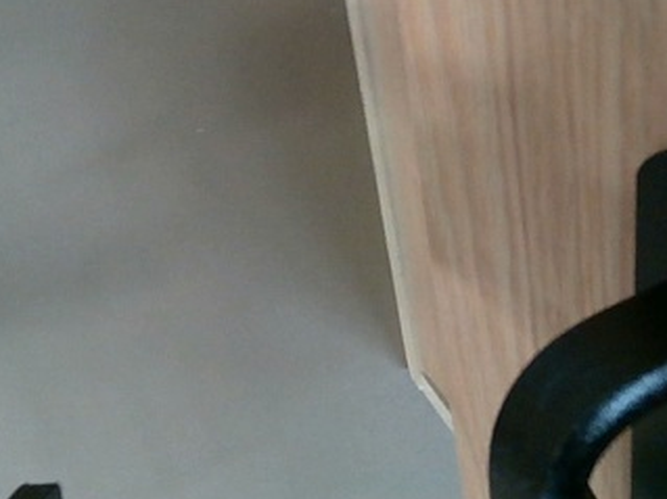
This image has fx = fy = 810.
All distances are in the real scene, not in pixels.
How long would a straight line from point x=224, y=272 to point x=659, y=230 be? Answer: 26.7 cm
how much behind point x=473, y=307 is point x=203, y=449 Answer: 18.3 cm
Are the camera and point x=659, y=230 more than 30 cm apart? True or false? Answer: False
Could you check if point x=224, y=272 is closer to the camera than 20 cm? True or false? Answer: False
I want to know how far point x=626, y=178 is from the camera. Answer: 14.8 cm
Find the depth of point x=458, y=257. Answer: 24.5 cm
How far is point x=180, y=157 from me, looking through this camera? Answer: 34.7 cm
